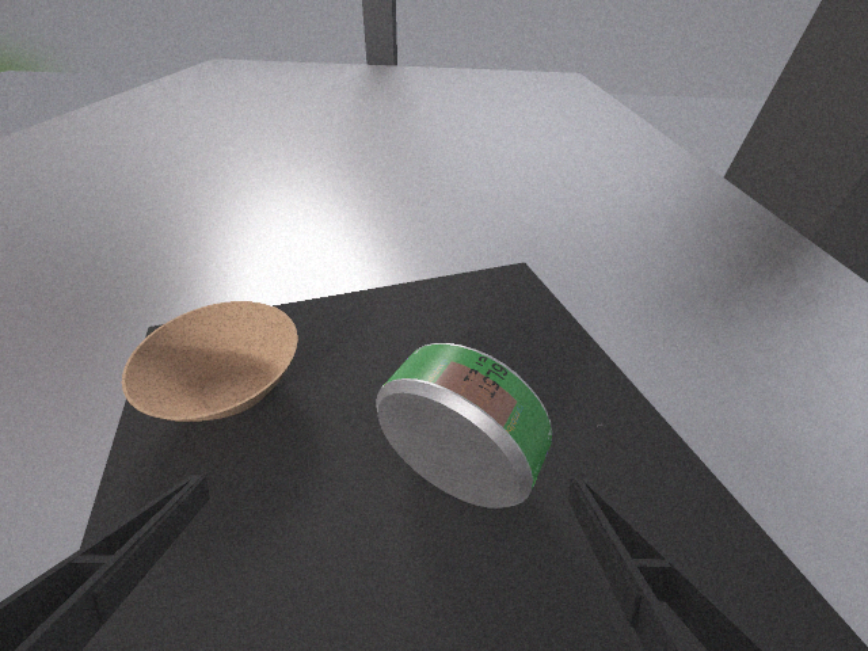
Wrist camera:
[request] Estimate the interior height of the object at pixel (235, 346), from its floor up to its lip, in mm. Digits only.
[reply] 36
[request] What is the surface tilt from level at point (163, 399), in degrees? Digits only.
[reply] 54
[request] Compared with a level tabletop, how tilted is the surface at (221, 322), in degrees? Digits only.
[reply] 56
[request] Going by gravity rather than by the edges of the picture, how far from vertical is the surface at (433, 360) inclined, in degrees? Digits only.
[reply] 65
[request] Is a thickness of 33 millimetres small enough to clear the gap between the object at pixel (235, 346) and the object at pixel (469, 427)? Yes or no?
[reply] yes
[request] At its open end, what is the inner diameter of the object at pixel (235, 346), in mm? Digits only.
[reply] 91
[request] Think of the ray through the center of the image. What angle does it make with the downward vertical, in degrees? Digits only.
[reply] 47
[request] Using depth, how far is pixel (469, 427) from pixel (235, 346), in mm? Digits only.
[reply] 189
